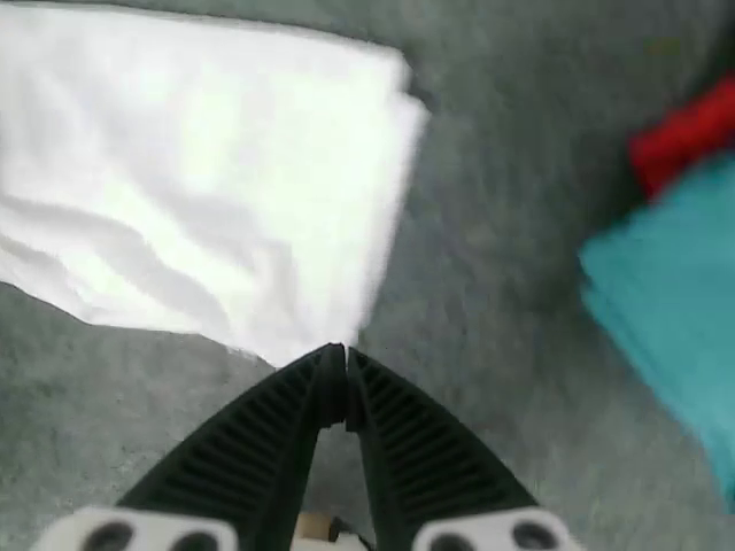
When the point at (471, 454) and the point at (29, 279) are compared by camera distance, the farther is the point at (29, 279).
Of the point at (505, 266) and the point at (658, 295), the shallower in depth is the point at (658, 295).
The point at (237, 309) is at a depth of 25 cm.
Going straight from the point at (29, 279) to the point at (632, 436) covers 31 cm.
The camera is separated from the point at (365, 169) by 24 cm.
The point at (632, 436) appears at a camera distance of 27 cm.
